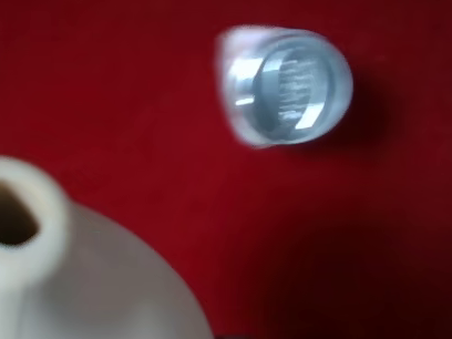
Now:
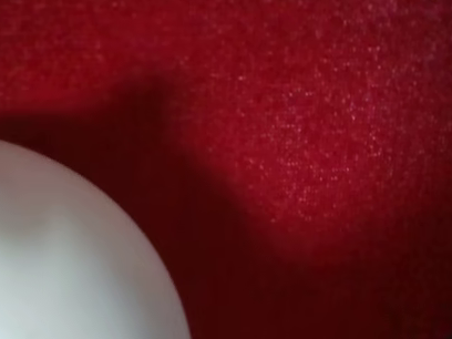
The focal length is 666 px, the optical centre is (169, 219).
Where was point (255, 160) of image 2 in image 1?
out of view
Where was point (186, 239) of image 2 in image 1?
out of view
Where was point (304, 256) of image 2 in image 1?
out of view
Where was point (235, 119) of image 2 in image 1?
out of view
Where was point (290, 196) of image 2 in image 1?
out of view
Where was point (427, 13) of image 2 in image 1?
out of view
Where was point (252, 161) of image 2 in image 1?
out of view
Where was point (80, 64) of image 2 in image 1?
out of view
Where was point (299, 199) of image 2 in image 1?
out of view
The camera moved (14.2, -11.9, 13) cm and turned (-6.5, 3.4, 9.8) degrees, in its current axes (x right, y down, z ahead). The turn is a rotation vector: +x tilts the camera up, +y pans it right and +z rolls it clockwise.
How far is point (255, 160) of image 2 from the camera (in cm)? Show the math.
Match in image 1: out of view, so can't triangulate
Depth by eye ≈ 14.3 cm
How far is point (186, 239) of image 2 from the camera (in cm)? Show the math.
Match in image 1: out of view, so can't triangulate
Depth by eye ≈ 14.8 cm
